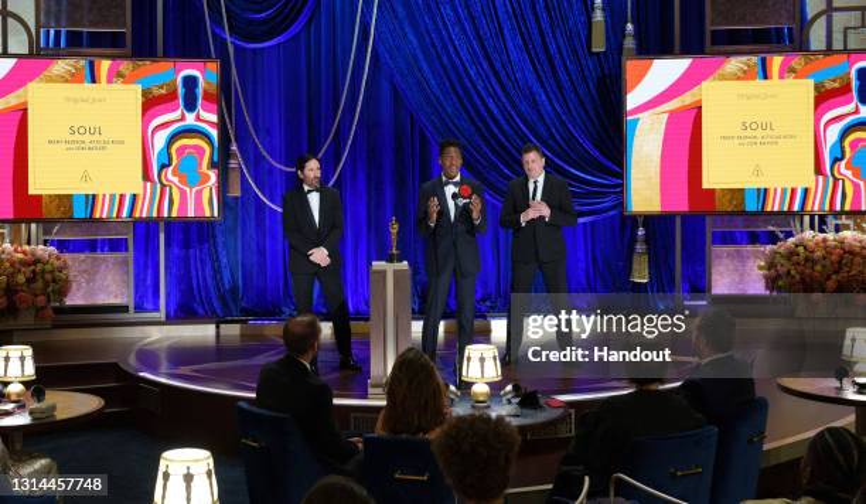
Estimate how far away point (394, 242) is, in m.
5.848
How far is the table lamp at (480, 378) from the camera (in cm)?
477.0
